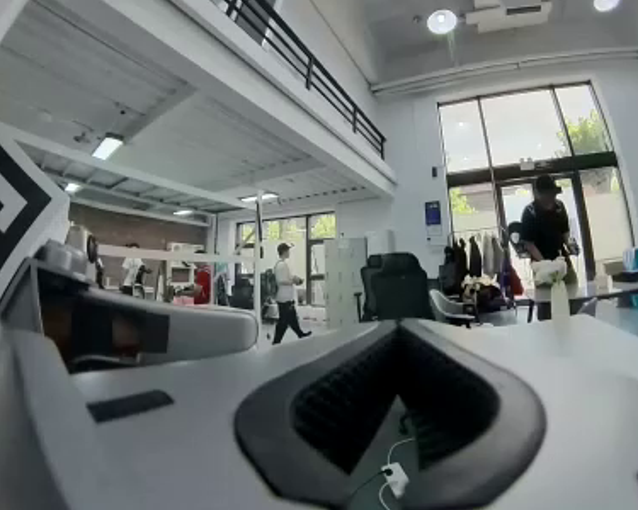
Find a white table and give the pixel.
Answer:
[613, 356]

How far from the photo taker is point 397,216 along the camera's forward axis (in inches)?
187.18

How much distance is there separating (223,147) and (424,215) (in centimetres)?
352.2

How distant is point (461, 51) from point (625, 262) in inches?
196.35

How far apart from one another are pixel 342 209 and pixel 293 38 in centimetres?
349.5

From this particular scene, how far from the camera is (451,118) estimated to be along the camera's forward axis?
428.4cm

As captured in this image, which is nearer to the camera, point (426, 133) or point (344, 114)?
point (344, 114)

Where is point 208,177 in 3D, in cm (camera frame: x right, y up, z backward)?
(-204.0, 130.7, -458.8)

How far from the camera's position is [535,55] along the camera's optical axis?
105.51 inches

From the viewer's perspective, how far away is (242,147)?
339.4 centimetres

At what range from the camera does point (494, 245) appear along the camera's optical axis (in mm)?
3517

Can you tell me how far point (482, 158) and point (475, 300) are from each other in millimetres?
2672

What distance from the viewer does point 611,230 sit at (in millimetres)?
2621

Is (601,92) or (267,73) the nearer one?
(267,73)

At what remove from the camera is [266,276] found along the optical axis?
6.468m

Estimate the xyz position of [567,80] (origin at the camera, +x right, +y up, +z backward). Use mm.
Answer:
(4699, 3314, -2705)

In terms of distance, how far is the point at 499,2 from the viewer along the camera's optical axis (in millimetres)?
2159
